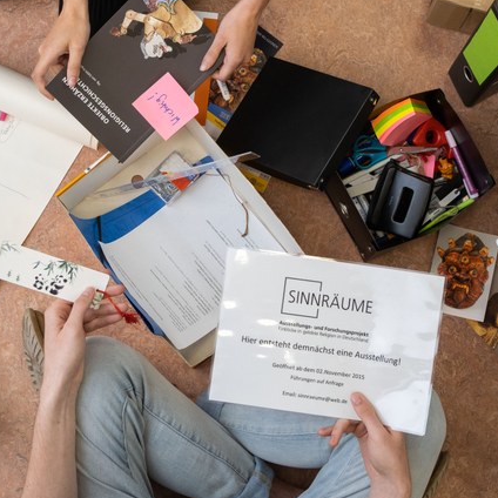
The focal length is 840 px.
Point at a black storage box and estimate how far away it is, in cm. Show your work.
Pixel: (325, 138)
Endpoints: (236, 109), (490, 187)
Size in the image = √((490 - 236)² + (187 - 109)²) = 266 px
Physical size ≈ 42.8 cm
Distance from the camera = focal length · physical size / size in the image = 840 · 42.8 / 266 = 135.2 cm
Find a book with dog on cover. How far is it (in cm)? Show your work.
Pixel: (134, 66)
Endpoints: (87, 127), (183, 2)
Size in the image = √((183 - 87)² + (127 - 2)²) = 158 px
Physical size ≈ 22.8 cm
Distance from the camera = focal length · physical size / size in the image = 840 · 22.8 / 158 = 121.2 cm
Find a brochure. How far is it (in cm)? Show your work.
Pixel: (327, 336)
Endpoints: (221, 322), (435, 352)
Size in the image = √((435 - 221)² + (352 - 322)²) = 216 px
Physical size ≈ 27.2 cm
Distance from the camera = focal length · physical size / size in the image = 840 · 27.2 / 216 = 105.8 cm
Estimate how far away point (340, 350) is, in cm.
106.5
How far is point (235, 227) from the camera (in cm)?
126.7
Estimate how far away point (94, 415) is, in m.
1.179
